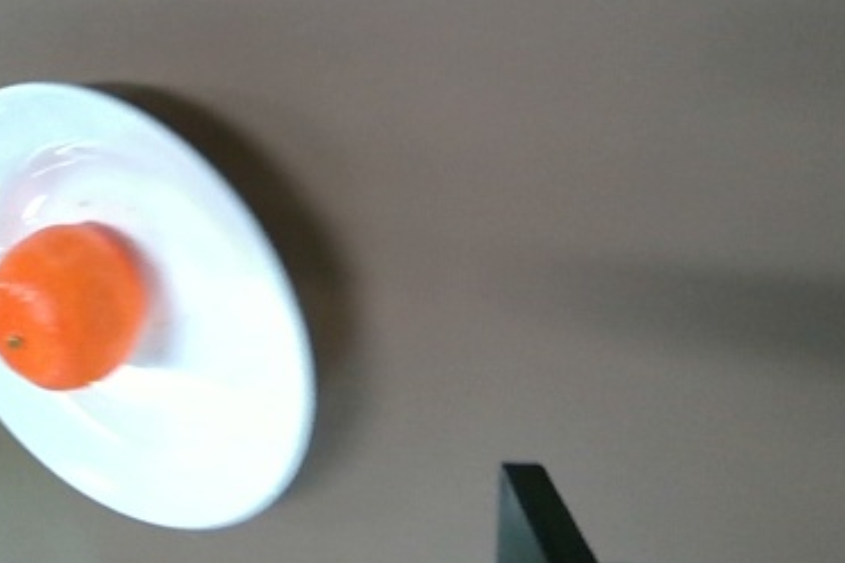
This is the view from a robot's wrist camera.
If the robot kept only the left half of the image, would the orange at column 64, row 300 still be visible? yes
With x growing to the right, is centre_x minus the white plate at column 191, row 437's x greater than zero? yes
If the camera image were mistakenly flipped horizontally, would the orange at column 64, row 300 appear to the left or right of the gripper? right
